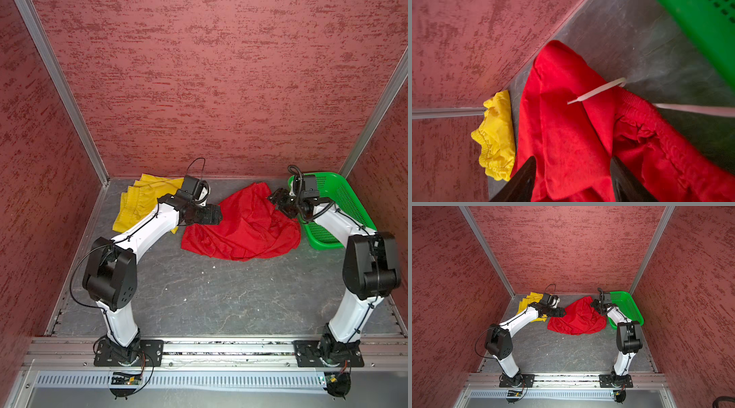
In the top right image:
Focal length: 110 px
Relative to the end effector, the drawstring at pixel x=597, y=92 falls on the right.
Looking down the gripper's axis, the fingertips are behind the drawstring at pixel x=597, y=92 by 6 cm.
